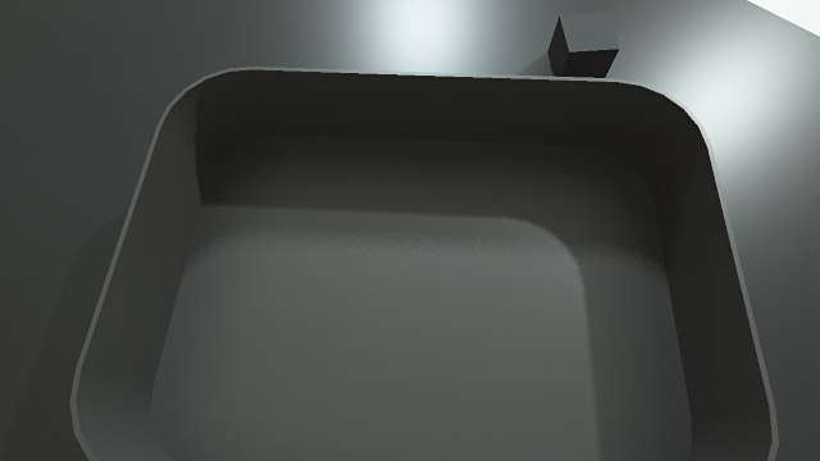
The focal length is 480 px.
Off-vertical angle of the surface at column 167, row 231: 0°
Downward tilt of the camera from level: 65°
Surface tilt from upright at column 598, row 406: 90°
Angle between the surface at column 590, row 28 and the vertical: 90°
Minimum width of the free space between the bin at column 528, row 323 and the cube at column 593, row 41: 0.051 meters
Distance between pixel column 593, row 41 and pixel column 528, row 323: 0.198 meters
